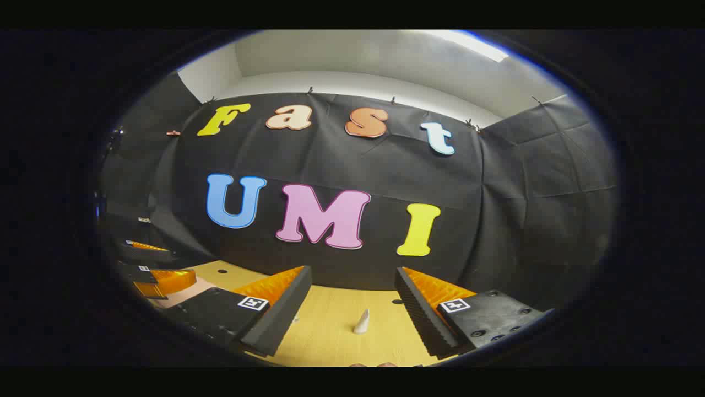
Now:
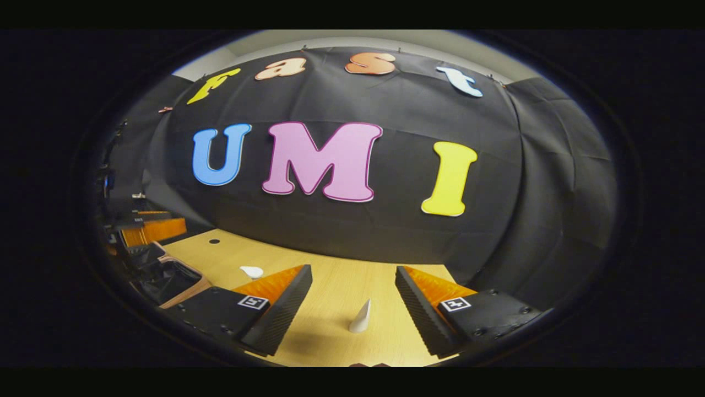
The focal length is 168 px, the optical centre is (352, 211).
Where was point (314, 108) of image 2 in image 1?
[319, 170]
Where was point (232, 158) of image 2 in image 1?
[248, 207]
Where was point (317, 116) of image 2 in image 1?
[322, 179]
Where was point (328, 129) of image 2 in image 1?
[330, 193]
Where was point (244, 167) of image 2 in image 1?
[258, 216]
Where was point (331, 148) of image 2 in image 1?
[332, 210]
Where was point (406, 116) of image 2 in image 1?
[389, 184]
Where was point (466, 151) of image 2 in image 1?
[431, 209]
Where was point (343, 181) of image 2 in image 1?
[341, 235]
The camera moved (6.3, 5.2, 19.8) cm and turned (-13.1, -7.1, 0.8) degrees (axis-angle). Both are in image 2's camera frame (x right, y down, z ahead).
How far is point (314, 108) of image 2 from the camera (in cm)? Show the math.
Same point in image 1: (319, 170)
Lens distortion: too large to triangulate
Depth by eye: about 41.7 cm
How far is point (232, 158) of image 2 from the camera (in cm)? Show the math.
Same point in image 1: (248, 207)
Lens distortion: too large to triangulate
Depth by eye: about 46.7 cm
